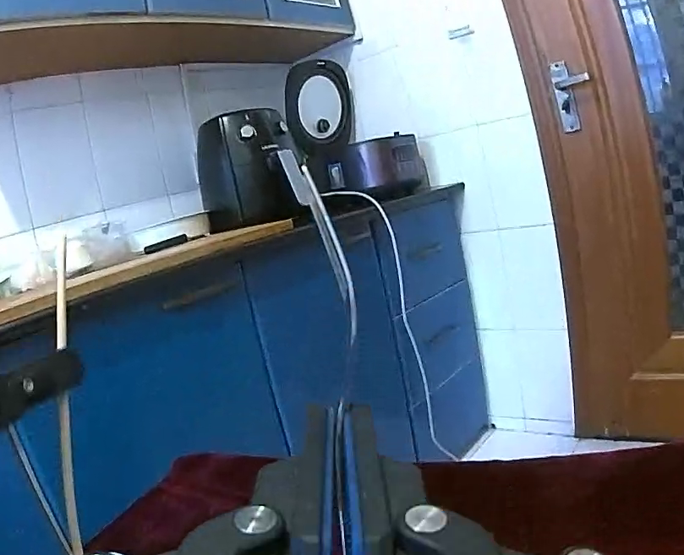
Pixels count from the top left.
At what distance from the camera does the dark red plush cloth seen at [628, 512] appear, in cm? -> Close to 29.3 centimetres.
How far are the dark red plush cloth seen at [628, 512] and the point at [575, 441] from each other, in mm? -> Close to 1238 millimetres.
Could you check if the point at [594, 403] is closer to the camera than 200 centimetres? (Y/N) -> Y
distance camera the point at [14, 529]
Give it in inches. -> Its depth is about 22.4 inches.
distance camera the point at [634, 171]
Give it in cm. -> Maybe 109.2 centimetres.
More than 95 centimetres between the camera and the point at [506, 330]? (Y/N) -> Y
